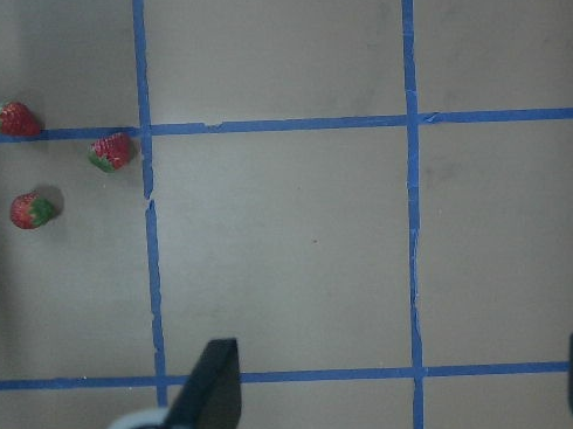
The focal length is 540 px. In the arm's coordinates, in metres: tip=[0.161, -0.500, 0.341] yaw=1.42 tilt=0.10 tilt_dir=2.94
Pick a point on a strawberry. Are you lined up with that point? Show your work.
Strawberry: at (13, 119)
Spot straight below the gripper: (375, 213)
Error right in the picture ≈ -0.311 m
Error up in the picture ≈ 0.092 m
Picture right, in the arm's axes = (cos(yaw), sin(yaw)) = (cos(1.42), sin(1.42)) = (0.150, 0.989)
Picture up, in the arm's axes = (-sin(yaw), cos(yaw)) = (-0.989, 0.150)
Move = error right × picture right + error up × picture up = -0.311 × (0.150, 0.989) + 0.092 × (-0.989, 0.150) = (-0.138, -0.294) m
New position = tip + move = (0.161, -0.500) + (-0.138, -0.294) = (0.023, -0.794) m
Length of the move = √((-0.138)² + (-0.294)²) = 0.325 m
Lined up (within 0.02 m)? 0.325 ≥ 0.02, so no
